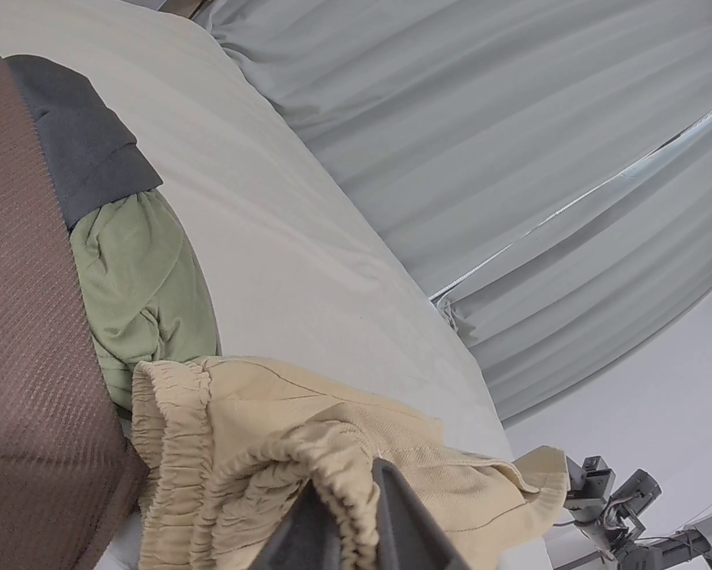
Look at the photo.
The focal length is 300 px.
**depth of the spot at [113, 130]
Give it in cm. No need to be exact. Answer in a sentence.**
The range from the camera to the spot at [113, 130] is 15 cm.

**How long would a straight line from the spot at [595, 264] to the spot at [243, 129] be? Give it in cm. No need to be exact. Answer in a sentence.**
A string stretched from the spot at [595, 264] to the spot at [243, 129] would measure 159 cm.

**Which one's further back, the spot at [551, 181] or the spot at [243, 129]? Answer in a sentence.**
Of the spot at [551, 181] and the spot at [243, 129], the one sitting further away is the spot at [551, 181].

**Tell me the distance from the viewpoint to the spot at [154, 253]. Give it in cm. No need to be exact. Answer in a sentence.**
From where the picture was taken, the spot at [154, 253] is about 15 cm away.

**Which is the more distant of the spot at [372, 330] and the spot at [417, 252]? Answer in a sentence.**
In terms of distance to the camera, between the spot at [372, 330] and the spot at [417, 252] the larger belongs to the spot at [417, 252].

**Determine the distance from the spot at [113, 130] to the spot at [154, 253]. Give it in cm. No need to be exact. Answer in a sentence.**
Measured point to point, the spot at [113, 130] and the spot at [154, 253] are 10 cm apart.

